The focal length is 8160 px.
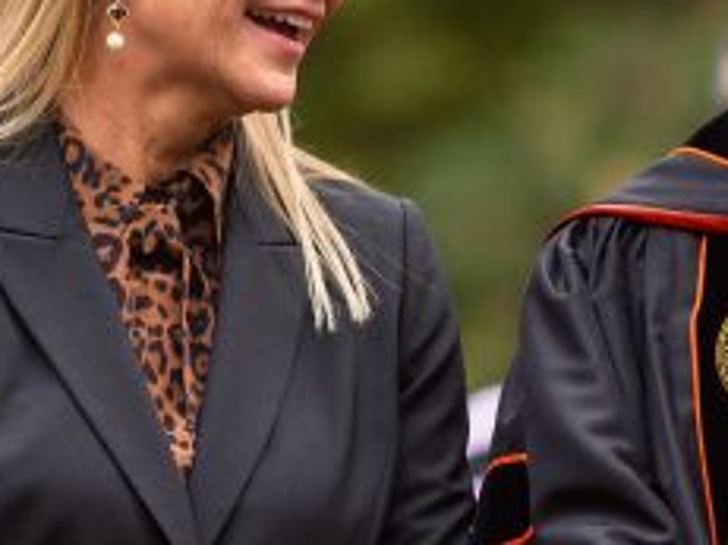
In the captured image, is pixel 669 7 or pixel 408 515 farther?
pixel 669 7

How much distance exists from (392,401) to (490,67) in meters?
19.3

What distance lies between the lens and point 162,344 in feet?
30.7

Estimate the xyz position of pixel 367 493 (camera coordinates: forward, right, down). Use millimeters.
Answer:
(9414, 4, 255)

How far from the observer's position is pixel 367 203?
9.92m

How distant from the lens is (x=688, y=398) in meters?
9.76

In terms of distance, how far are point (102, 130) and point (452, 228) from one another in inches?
612

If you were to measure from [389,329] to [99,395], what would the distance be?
0.66 metres

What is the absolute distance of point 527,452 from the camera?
32.1 ft

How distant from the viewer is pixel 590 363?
9797 mm

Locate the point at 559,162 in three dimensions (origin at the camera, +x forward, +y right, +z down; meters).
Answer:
(24.56, 0.59, -0.33)

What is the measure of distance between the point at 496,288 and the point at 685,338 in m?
14.7

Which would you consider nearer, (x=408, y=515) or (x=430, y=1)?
(x=408, y=515)

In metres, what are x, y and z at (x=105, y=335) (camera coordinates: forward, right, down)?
(9.20, -0.29, 0.07)

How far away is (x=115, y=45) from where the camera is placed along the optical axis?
947cm

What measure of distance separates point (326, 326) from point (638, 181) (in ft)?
2.56

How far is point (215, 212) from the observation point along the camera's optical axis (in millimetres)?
9586

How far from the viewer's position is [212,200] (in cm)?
957

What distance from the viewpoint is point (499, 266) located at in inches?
966

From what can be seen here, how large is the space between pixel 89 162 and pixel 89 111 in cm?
9
